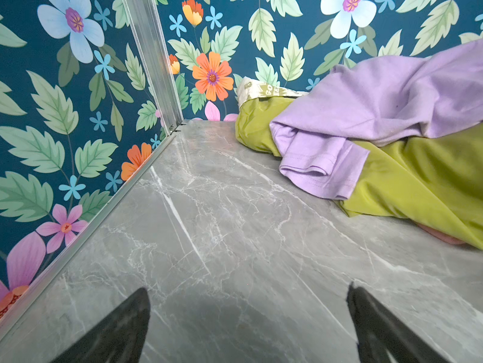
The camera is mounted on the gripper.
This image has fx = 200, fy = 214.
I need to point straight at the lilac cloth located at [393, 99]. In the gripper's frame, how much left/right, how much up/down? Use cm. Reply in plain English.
The alignment correction needed for the lilac cloth located at [393, 99] in the gripper's own frame is 19.7 centimeters to the right and 6.1 centimeters up.
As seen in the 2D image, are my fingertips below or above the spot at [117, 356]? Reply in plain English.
The fingertips appear above the spot at [117, 356] in the 2D image.
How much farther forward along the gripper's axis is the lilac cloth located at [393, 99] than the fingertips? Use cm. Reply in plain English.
In the gripper's forward direction, the gap from the tips to the lilac cloth located at [393, 99] measures 23.3 centimeters.
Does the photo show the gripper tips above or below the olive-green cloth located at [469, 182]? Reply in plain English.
In the photo, the gripper tips are below the olive-green cloth located at [469, 182].
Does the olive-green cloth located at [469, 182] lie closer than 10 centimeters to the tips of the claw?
No.
